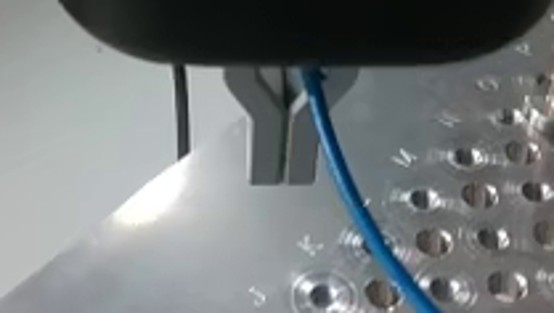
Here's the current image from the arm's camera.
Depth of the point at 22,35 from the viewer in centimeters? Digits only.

145.2

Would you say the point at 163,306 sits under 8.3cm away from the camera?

No

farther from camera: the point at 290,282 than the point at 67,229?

No

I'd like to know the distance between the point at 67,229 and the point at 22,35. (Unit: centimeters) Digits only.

49.2

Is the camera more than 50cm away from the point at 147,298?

No

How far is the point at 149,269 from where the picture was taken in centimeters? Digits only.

20.6

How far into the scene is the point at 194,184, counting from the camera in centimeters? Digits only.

22.5

